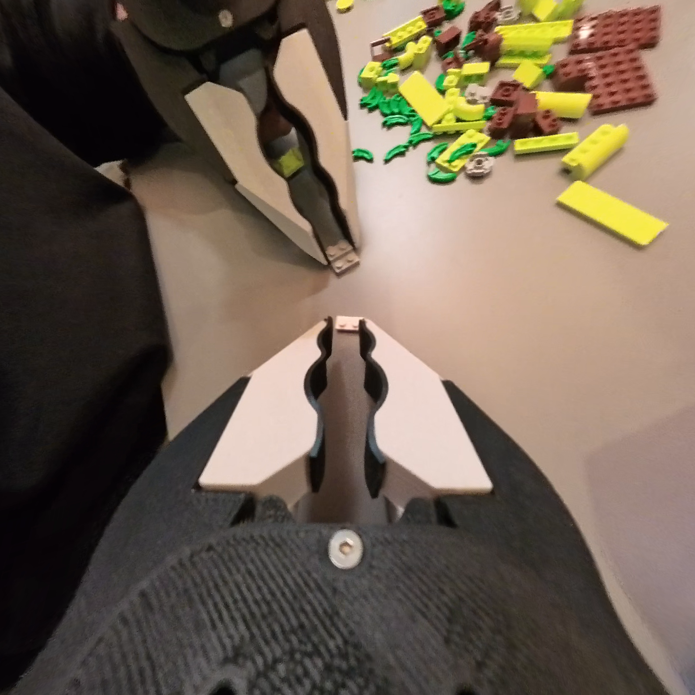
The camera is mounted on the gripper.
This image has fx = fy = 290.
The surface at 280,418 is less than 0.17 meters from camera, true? yes
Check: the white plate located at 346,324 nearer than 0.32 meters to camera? yes
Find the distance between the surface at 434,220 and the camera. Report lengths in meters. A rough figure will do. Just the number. 0.18
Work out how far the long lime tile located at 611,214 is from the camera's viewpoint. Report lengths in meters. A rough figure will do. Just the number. 0.15
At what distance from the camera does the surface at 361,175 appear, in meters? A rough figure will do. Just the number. 0.20
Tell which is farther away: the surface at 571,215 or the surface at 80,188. surface at 80,188
